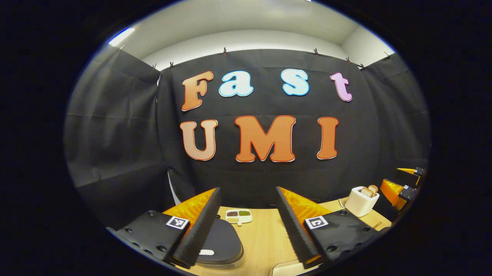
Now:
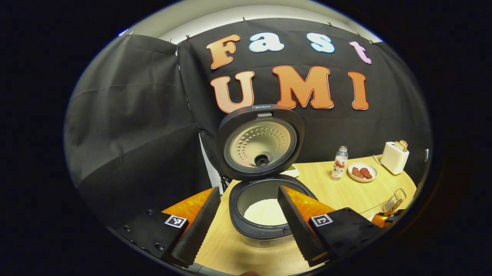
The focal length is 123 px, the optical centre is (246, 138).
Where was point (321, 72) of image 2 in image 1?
[286, 122]
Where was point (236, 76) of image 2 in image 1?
[202, 123]
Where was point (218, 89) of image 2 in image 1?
[186, 133]
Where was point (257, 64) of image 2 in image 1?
[222, 112]
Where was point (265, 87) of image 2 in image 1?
[227, 139]
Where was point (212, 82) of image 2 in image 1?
[181, 125]
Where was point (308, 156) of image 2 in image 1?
[266, 204]
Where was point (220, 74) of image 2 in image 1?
[189, 118]
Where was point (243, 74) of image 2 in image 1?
[208, 122]
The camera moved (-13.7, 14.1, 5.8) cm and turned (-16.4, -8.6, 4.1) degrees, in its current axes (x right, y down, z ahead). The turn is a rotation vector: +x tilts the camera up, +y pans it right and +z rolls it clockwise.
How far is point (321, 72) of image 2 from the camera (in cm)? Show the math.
Match in image 1: (286, 122)
Lens distortion: too large to triangulate
Depth by eye ≈ 53.7 cm
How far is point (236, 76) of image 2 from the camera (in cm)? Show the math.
Match in image 1: (202, 123)
Lens distortion: too large to triangulate
Depth by eye ≈ 74.1 cm
